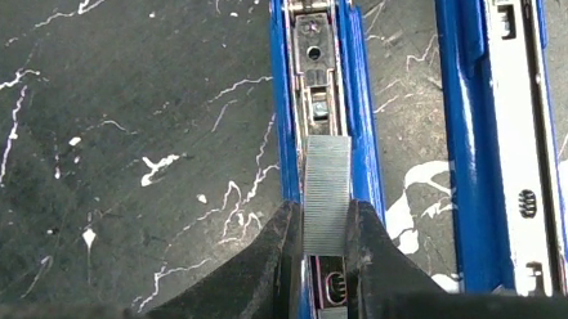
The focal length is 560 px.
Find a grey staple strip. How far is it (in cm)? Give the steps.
Pixel: (325, 200)
Opposite edges: (323, 254), (329, 136)
Apparent span = √((329 − 323)² + (254 − 136)²) = 118 px
True span ≈ 3.1 cm
Distance = focal length × true span ÷ apparent span = 560 × 3.1 ÷ 118 = 14.7 cm
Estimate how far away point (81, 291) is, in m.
0.20
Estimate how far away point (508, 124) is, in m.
0.17
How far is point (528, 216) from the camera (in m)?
0.17
